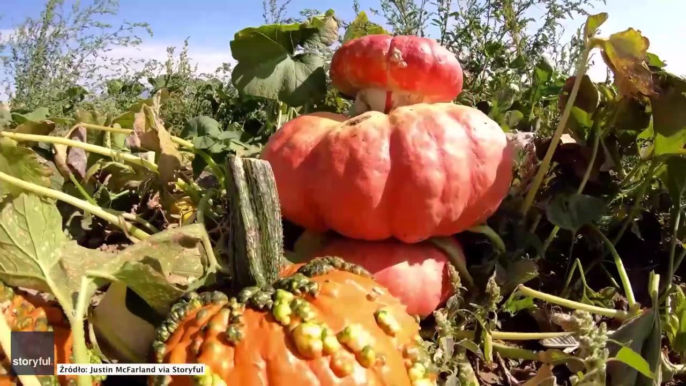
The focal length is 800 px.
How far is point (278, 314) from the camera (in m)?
0.808
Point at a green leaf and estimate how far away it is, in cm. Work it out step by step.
Position in the image: (163, 265)
Opposite edges: (89, 275), (207, 254)
Size in the image = √((207 − 89)² + (275 − 254)²) = 120 px
Physical size ≈ 12.7 cm
Depth = focal length × physical size ÷ size in the image = 800 × 12.7 ÷ 120 = 84.7 cm
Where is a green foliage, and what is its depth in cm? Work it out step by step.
Position in the image: (283, 60)
Opposite edges: (232, 78), (336, 38)
Size in the image = √((336 − 232)² + (78 − 38)²) = 111 px
Physical size ≈ 17.1 cm
Depth = focal length × physical size ÷ size in the image = 800 × 17.1 ÷ 111 = 123.2 cm
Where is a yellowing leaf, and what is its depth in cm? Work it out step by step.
Position in the image: (156, 141)
Opposite edges: (141, 106), (176, 178)
Size in the image = √((176 − 141)² + (178 − 106)²) = 80 px
Physical size ≈ 10.3 cm
Depth = focal length × physical size ÷ size in the image = 800 × 10.3 ÷ 80 = 103.0 cm
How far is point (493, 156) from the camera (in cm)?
98.6
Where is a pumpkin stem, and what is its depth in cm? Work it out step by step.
Position in the image: (253, 222)
Opposite edges: (249, 158), (257, 286)
Size in the image = √((257 − 249)² + (286 − 158)²) = 128 px
Physical size ≈ 13.8 cm
Depth = focal length × physical size ÷ size in the image = 800 × 13.8 ÷ 128 = 86.2 cm
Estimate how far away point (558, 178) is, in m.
1.125
